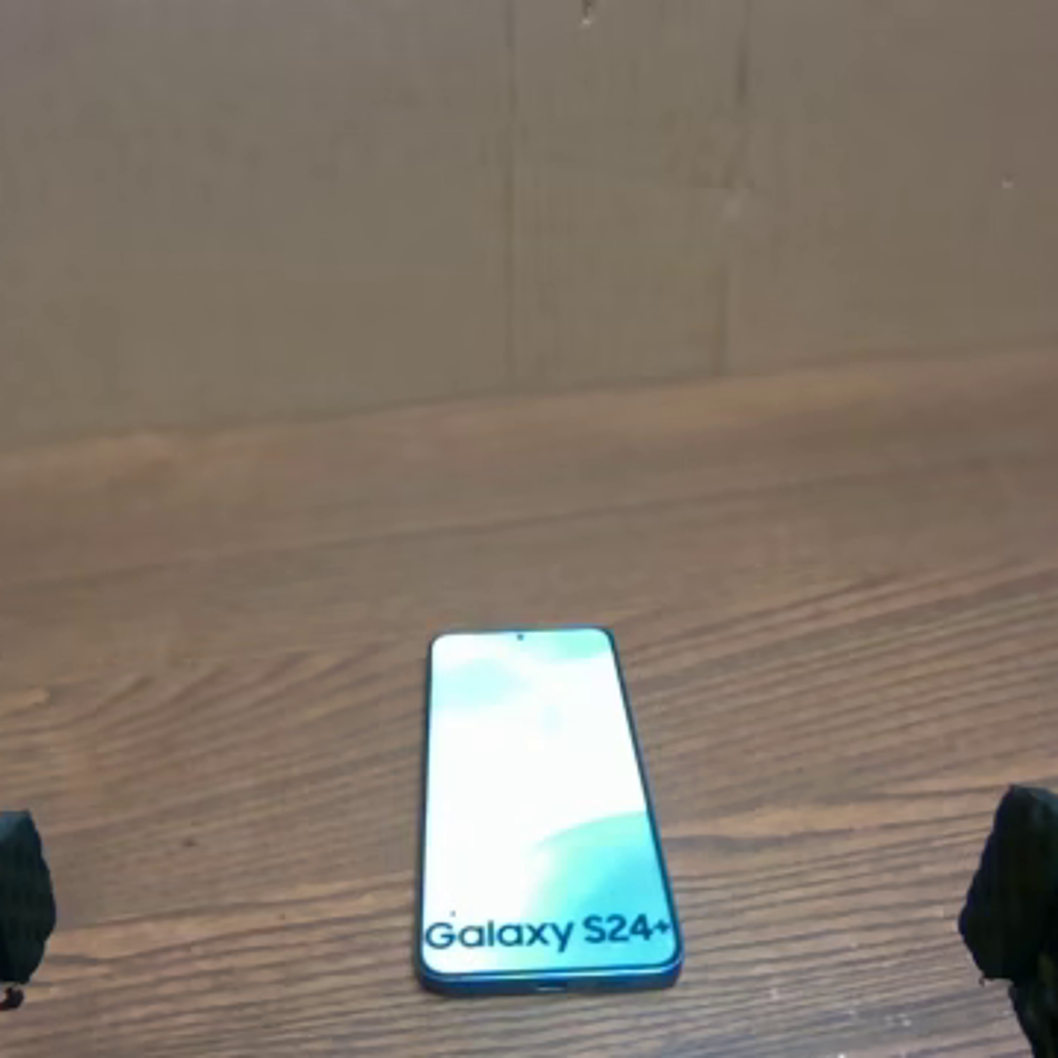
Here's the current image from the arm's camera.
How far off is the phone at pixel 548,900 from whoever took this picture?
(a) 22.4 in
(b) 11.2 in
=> (b)
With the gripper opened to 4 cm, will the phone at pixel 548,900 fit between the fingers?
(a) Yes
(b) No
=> (b)
